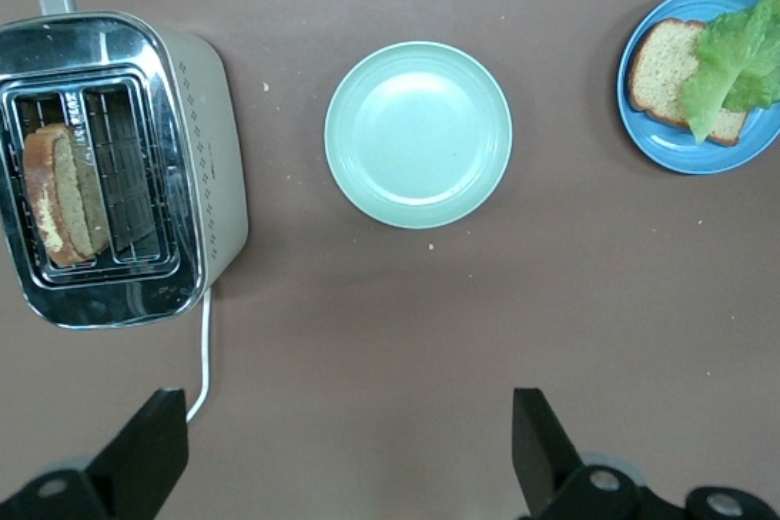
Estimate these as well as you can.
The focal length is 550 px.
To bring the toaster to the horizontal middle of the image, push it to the right.
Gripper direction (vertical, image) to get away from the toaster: down.
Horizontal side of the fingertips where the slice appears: left
